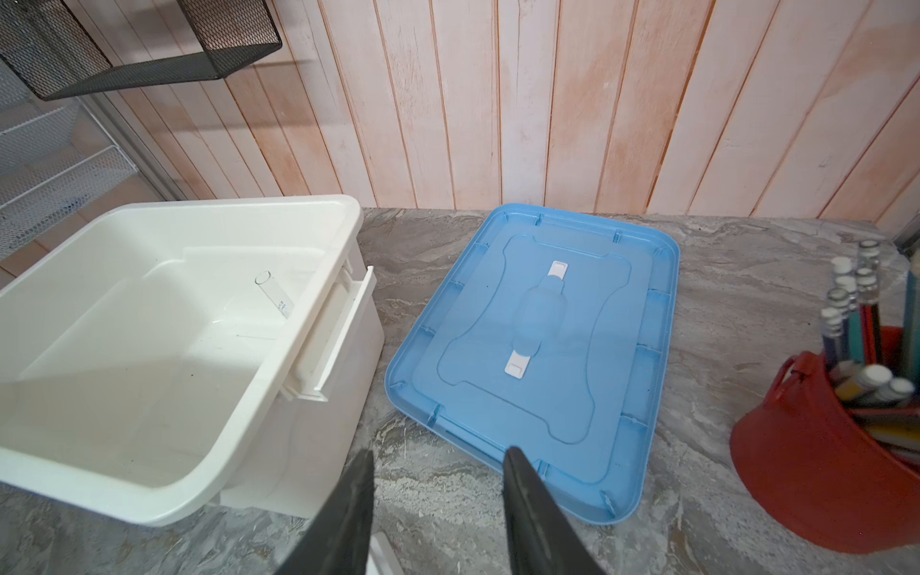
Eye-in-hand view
1. Is the blue lid in the direction the gripper goes when it moves left in the camera image?
no
2. Relative to the white bin at 177,400, is the camera's pointing error a rightward one?
yes
3. Is the part of the white bin at 177,400 lost if only the left half of the frame is kept?
no
4. Were the blue lid moved across to the gripper's other side, would it appear left of the gripper in the image?
yes
